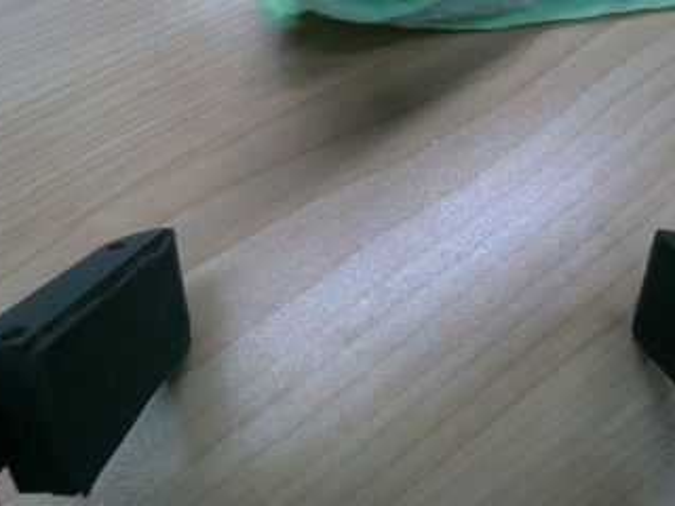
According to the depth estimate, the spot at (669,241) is 0.069 m from the camera.
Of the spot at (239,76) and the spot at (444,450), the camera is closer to the spot at (444,450).
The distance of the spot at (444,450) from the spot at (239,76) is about 0.106 m.
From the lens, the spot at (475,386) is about 0.091 m away.
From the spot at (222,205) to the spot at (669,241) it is 0.092 m.
